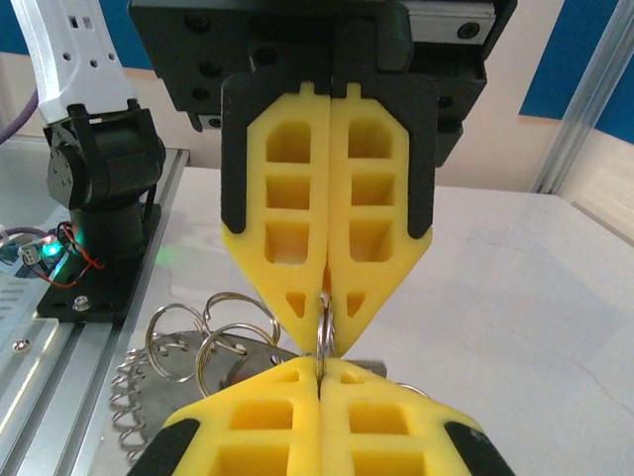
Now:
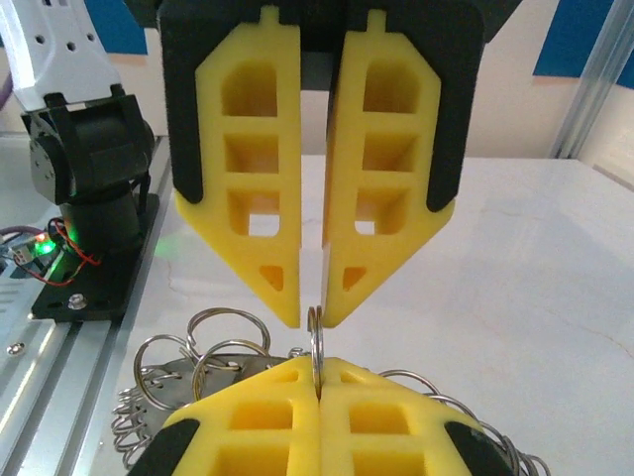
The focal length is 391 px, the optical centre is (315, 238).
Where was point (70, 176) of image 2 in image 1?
[88, 183]
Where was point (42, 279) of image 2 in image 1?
[47, 279]
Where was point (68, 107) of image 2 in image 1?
[89, 119]
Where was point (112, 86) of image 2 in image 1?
[129, 100]
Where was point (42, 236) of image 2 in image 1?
[48, 238]
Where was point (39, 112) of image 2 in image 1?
[61, 122]
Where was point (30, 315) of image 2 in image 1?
[35, 314]
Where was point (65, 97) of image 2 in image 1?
[87, 108]
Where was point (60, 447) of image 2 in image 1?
[63, 441]
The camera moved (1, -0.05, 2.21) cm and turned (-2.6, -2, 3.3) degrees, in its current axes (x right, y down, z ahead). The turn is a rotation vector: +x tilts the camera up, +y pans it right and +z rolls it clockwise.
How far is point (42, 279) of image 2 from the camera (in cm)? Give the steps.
In image 1: (47, 279)
Lens distortion: small
Without the rotation = (47, 279) rotated by (2.6, 2, -3.3) degrees = (70, 275)
Parallax in x = 70 - 42 = 28 px
Pixels from centre = 70 - 315 = -245 px
Depth = (focal length * move right - pixels from centre * move ahead) / parallax = (391 * 1 - (-245) * 2.21) / 28 = (391 - (-541.45)) / 28 = 932.45 / 28 = 33.3 cm
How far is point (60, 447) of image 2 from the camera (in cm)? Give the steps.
In image 1: (63, 441)
Lens distortion: small
Without the rotation = (63, 441) rotated by (2.6, 2, -3.3) degrees = (98, 428)
Parallax in x = 98 - 60 = 38 px
Pixels from centre = 98 - 315 = -217 px
Depth = (focal length * move right - pixels from centre * move ahead) / parallax = (391 * 1 - (-217) * 2.21) / 38 = (391 - (-479.57)) / 38 = 870.57 / 38 = 22.9 cm
